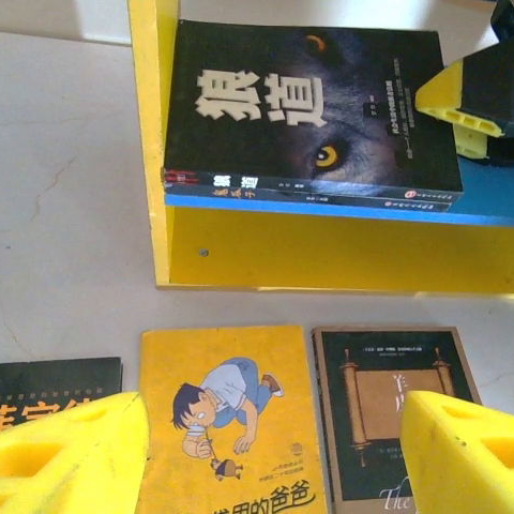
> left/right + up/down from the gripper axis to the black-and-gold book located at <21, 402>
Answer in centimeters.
Left by 18.9 centimeters, down by 16.4 centimeters
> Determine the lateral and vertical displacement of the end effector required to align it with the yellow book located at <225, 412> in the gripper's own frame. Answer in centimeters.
Left by 3.8 centimeters, down by 19.0 centimeters
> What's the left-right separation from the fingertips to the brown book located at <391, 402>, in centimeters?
Right by 10.4 centimeters
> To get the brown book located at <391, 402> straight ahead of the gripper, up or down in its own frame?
Down
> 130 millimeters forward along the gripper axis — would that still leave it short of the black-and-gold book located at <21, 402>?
Yes
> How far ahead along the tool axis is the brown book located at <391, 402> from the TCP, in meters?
0.207 meters
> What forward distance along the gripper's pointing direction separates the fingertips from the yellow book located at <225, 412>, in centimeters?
18.2 centimeters
